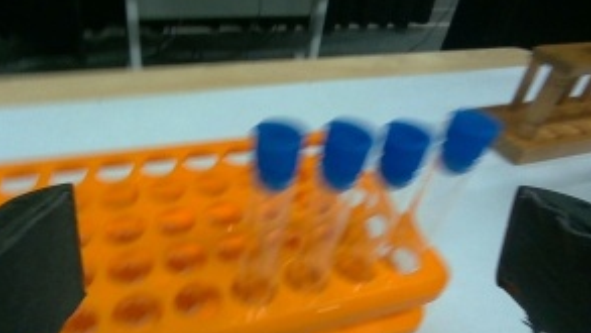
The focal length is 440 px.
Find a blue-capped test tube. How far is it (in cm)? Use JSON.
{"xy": [275, 134], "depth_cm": 13.4}
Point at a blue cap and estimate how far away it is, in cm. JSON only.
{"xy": [406, 140], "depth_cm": 14.0}
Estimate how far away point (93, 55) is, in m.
1.898
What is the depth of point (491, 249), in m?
0.272
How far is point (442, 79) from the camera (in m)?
0.472
